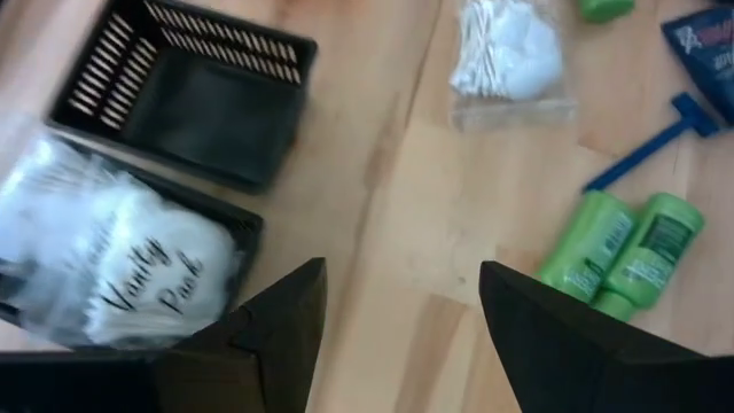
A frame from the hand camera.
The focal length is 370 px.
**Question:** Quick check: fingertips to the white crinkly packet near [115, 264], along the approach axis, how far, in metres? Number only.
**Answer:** 0.084

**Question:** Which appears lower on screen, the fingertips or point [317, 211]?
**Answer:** the fingertips

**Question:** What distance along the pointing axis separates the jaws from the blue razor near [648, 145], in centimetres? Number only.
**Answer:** 18.1

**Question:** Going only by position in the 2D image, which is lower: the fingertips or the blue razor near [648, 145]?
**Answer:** the fingertips

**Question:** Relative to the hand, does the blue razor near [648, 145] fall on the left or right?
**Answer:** right

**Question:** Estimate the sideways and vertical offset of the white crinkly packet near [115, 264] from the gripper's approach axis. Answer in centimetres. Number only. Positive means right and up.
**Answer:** (-15.1, -4.2)

